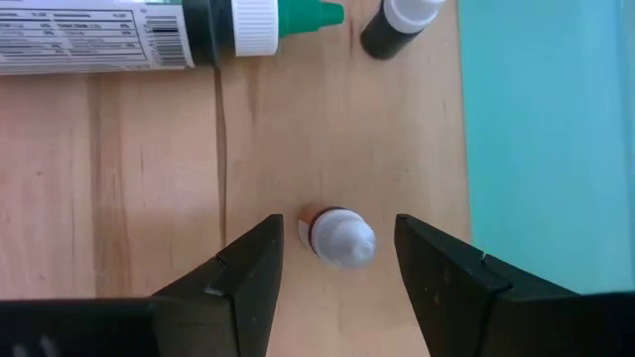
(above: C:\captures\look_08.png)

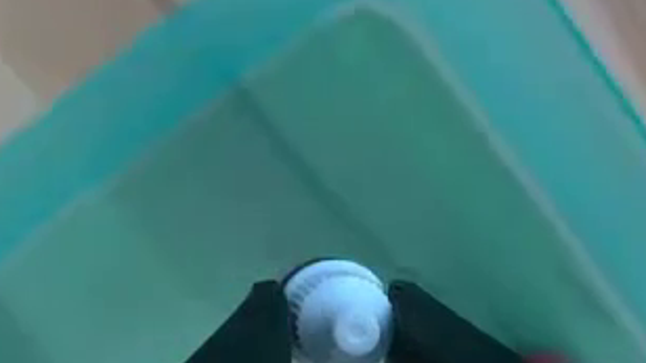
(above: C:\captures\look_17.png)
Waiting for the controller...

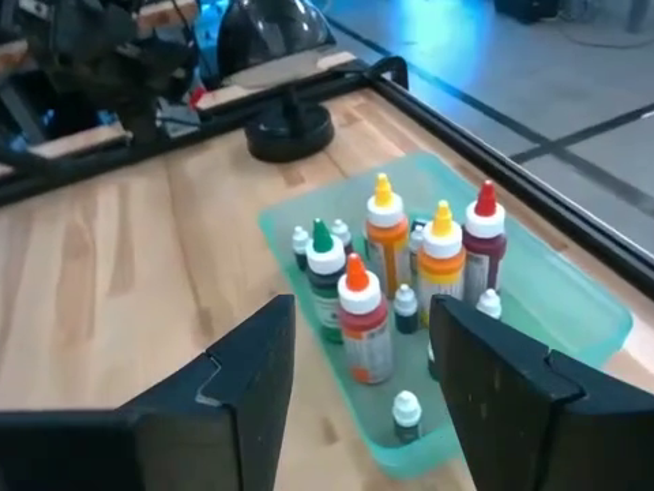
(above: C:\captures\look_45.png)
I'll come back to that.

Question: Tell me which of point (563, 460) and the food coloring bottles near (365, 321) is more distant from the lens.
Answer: It would be the food coloring bottles near (365, 321).

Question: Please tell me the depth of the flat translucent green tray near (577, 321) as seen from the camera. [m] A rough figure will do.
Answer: Maybe 0.32 meters.

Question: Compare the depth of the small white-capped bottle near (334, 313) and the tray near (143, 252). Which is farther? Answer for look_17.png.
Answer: The tray, it's more distant.

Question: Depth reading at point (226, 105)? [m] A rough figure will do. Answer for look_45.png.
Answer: Somewhere near 0.74 meters.

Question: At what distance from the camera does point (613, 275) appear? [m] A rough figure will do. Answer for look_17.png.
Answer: Its depth is about 0.20 meters.

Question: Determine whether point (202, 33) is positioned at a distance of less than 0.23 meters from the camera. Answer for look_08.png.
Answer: yes

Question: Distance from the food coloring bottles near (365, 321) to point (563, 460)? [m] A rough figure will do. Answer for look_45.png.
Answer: approx 0.23 meters

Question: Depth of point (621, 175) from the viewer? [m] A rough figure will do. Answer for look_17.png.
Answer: Looks like 0.20 meters.

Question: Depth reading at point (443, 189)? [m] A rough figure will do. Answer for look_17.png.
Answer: 0.20 meters or so.

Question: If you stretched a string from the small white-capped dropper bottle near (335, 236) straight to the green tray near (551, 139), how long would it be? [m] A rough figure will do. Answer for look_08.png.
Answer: The distance is about 0.13 meters.

